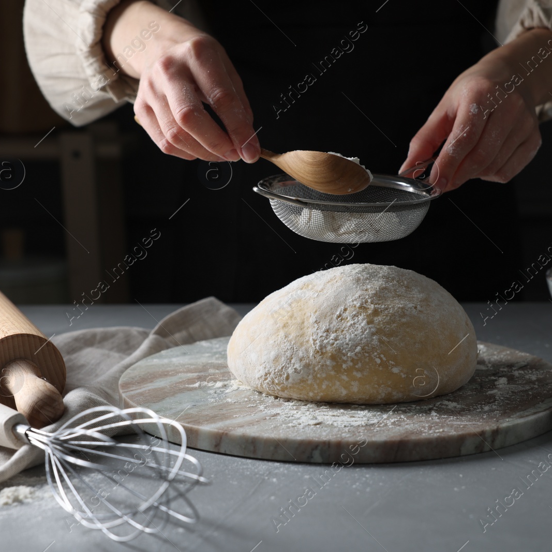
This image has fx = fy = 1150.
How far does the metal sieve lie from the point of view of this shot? 928mm
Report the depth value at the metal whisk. 796mm
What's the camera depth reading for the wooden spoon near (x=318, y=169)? 878mm
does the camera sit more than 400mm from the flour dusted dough yes
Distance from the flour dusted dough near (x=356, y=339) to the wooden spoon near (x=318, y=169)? 135mm
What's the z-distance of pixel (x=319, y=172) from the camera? 880mm
